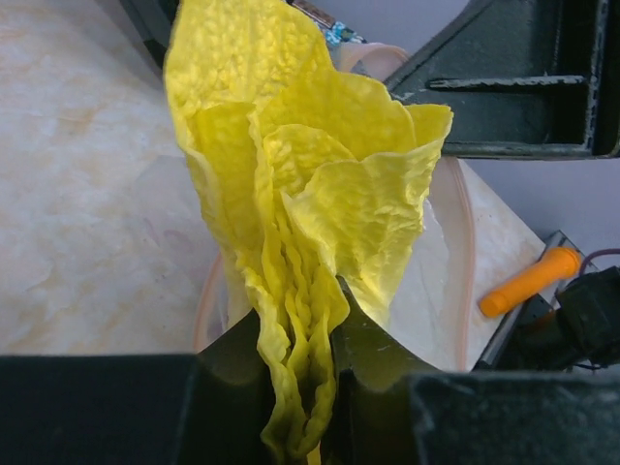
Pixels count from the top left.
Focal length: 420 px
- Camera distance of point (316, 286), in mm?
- 101 mm
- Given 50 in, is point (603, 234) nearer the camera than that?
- Yes
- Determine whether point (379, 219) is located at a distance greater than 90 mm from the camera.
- Yes
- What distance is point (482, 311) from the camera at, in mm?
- 527 mm
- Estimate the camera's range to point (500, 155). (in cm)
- 14.2 cm
